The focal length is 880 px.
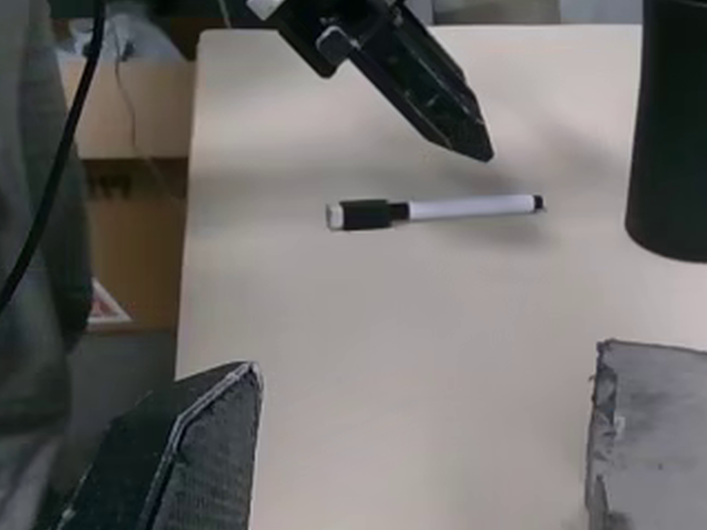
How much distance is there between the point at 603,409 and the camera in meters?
0.224

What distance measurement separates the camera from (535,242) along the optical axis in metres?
0.420

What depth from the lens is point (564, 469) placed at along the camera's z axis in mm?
273

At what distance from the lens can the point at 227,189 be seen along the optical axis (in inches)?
18.86

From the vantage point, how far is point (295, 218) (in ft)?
1.466

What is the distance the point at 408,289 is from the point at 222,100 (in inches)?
12.52

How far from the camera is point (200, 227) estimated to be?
1.442ft

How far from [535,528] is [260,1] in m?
0.241

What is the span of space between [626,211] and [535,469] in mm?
191

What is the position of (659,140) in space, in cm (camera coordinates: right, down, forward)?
(13.9, -5.6, 38.6)

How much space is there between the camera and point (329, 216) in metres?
0.439

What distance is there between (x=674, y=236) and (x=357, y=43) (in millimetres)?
170

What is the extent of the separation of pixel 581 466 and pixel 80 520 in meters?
0.232

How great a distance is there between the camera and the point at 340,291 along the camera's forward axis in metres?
0.383

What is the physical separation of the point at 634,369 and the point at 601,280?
172 mm

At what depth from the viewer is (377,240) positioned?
424mm

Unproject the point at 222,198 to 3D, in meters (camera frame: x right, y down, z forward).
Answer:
(-0.067, -0.035, 0.468)

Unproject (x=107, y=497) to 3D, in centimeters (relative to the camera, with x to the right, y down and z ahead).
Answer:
(-1.9, 1.8, 6.9)
